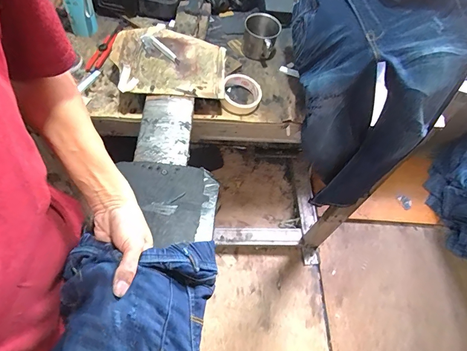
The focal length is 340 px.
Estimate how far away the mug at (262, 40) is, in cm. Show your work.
Opposite edges: (262, 12), (262, 62)
Physical size ≈ 11.9 cm
Apparent size = 62 - 12 = 50 px
Distance = focal length · physical size / apparent size = 340 · 11.9 / 50 = 80.9 cm
